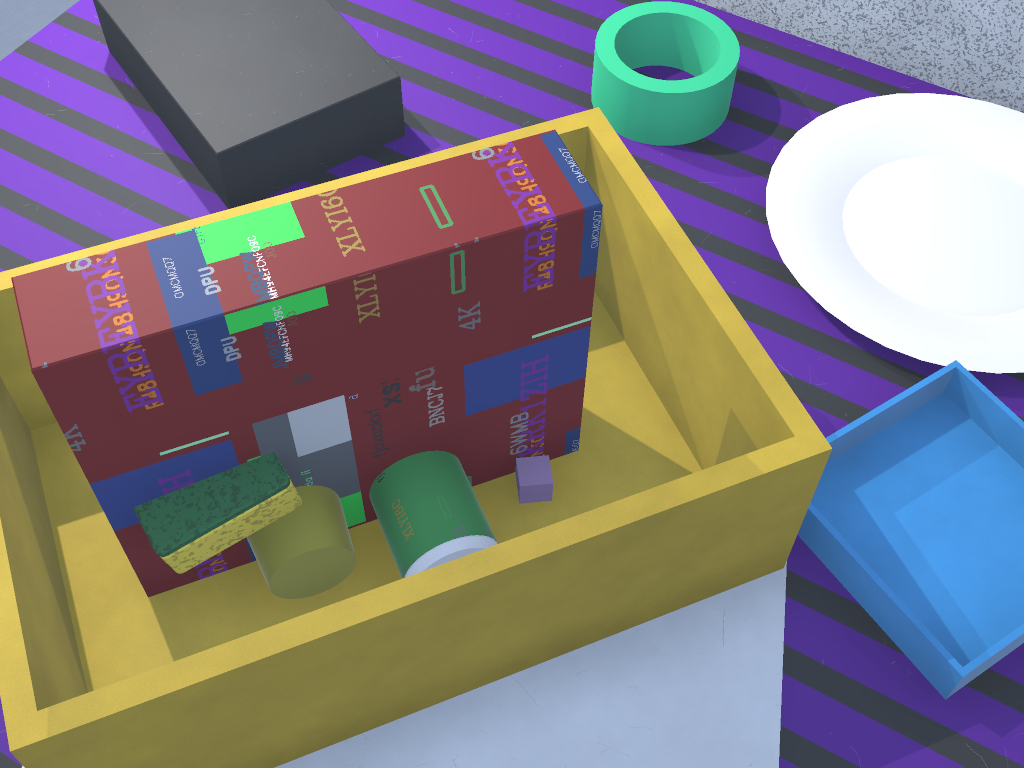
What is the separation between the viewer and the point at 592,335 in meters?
0.757

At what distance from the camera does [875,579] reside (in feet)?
2.067

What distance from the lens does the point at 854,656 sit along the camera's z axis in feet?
2.085

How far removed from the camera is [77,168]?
33.36 inches

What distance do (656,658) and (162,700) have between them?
25.9 cm

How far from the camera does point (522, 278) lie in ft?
1.840

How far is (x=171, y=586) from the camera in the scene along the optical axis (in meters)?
0.647

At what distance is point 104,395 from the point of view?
1.678 ft

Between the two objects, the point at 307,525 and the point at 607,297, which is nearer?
the point at 307,525

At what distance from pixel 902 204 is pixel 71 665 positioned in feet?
1.970

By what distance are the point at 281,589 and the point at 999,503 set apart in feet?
1.329

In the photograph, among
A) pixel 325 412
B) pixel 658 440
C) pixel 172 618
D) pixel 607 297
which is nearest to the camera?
pixel 325 412

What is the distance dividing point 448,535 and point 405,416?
0.064m

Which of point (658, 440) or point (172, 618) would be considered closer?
point (172, 618)

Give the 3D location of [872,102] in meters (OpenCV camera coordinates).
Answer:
(0.262, -0.204, 0.874)

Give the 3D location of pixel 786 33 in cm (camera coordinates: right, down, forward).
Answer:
(21.5, -27.5, 94.5)

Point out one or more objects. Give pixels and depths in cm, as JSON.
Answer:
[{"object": "cube", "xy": [534, 479], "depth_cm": 67.2}]

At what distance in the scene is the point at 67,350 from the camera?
19.27 inches
